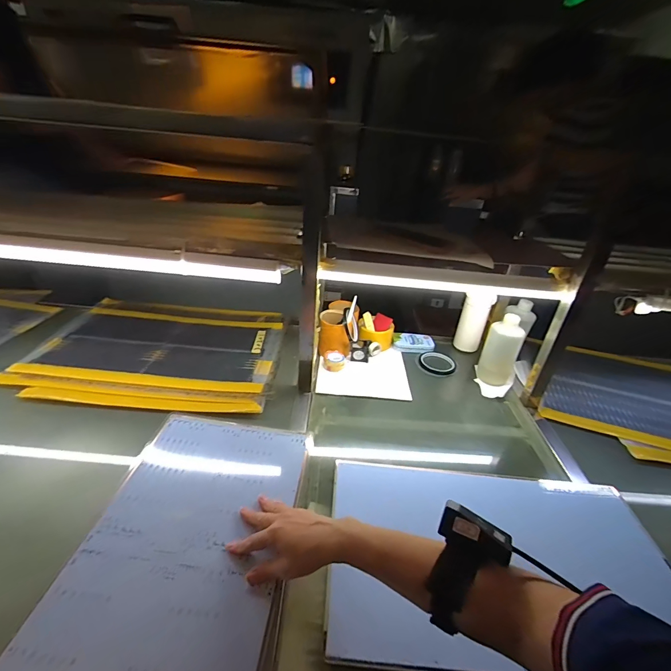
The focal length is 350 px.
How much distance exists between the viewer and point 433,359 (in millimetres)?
934

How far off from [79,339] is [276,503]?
715 millimetres

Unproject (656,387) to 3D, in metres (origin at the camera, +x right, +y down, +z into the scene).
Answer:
(0.852, 0.137, 0.924)

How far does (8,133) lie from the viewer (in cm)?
112.8

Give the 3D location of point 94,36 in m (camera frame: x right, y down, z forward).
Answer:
(-1.370, -1.698, 1.976)

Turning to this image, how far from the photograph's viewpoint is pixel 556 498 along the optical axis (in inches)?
22.85

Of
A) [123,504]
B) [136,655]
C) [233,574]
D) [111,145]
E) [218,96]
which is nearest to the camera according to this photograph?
[136,655]

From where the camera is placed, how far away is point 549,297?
72.9 cm

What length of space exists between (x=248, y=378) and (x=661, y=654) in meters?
0.702

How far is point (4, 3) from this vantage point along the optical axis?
1141 mm

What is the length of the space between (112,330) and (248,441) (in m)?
0.573

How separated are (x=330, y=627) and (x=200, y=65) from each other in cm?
275.6

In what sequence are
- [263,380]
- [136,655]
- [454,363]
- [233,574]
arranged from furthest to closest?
1. [454,363]
2. [263,380]
3. [233,574]
4. [136,655]

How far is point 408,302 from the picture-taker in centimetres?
177.7

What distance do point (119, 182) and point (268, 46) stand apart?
108.4 centimetres

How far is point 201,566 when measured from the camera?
1.463ft

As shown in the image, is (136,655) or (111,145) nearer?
(136,655)

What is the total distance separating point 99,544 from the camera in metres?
0.461

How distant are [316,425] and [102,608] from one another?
15.46 inches

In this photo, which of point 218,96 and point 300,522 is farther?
point 218,96

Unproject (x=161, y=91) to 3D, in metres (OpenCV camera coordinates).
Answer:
(-1.131, -1.584, 2.258)

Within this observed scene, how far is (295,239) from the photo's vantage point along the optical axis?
0.697m

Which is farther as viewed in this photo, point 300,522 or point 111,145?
point 111,145
